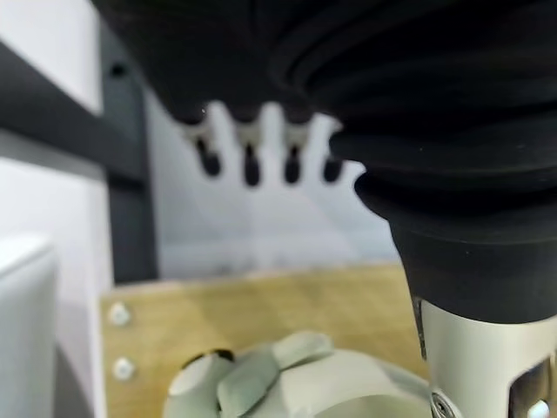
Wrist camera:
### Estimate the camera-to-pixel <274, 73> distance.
0.069 meters

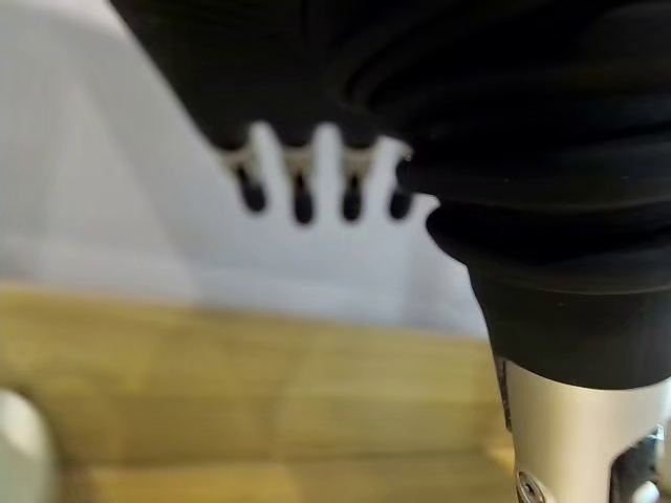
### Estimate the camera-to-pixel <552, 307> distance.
0.074 meters

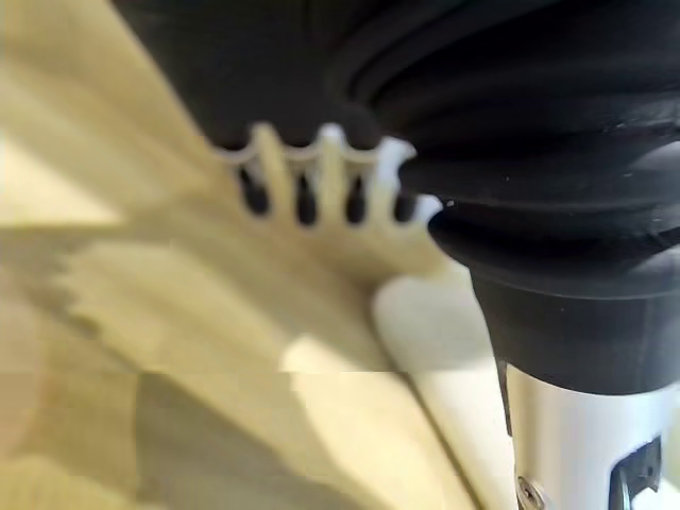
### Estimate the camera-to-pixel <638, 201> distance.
0.052 meters

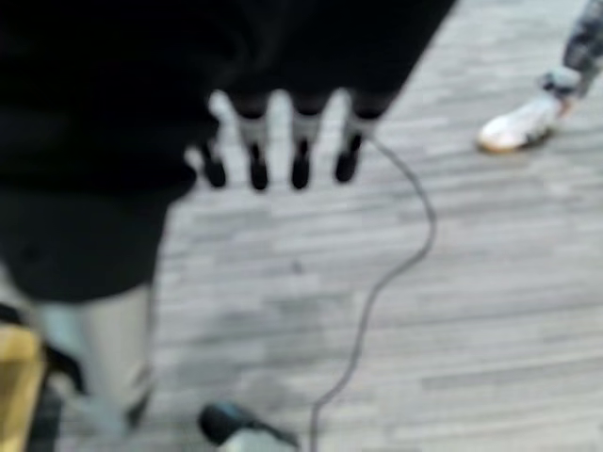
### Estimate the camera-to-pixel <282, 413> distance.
0.559 meters

